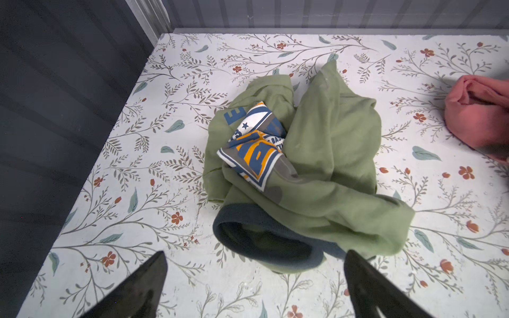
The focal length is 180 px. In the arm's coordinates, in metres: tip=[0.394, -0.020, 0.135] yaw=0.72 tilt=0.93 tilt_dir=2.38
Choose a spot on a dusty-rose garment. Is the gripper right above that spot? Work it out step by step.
Dusty-rose garment: at (464, 117)
Where the gripper would land: (262, 258)
Error right in the picture: about 0.236 m
Error up in the picture: about 0.135 m
Picture right, in the arm's axes = (cos(yaw), sin(yaw)) = (cos(0.72), sin(0.72)) = (0.752, 0.659)
Picture up, in the arm's axes = (-sin(yaw), cos(yaw)) = (-0.659, 0.752)
Move = error right * picture right + error up * picture up = 0.236 * (0.752, 0.659) + 0.135 * (-0.659, 0.752) = (0.089, 0.257) m
Goal = tip + move = (0.394, -0.020) + (0.089, 0.257) = (0.483, 0.237) m
Distance to move = sqrt(0.089^2 + 0.257^2) = 0.272 m
Lined up (within 0.02 m)? 0.272 >= 0.02, so no
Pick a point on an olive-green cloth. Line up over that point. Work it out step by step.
Olive-green cloth: at (331, 208)
Where the gripper would land: (262, 258)
Error right in the picture: about 0.055 m
Error up in the picture: about 0.032 m
Picture right, in the arm's axes = (cos(yaw), sin(yaw)) = (cos(0.72), sin(0.72)) = (0.752, 0.659)
Picture up, in the arm's axes = (-sin(yaw), cos(yaw)) = (-0.659, 0.752)
Move = error right * picture right + error up * picture up = 0.055 * (0.752, 0.659) + 0.032 * (-0.659, 0.752) = (0.020, 0.060) m
Goal = tip + move = (0.394, -0.020) + (0.020, 0.060) = (0.414, 0.040) m
Distance to move = sqrt(0.020^2 + 0.060^2) = 0.063 m
Lined up before moving (within 0.02 m)? 0.063 >= 0.02, so no
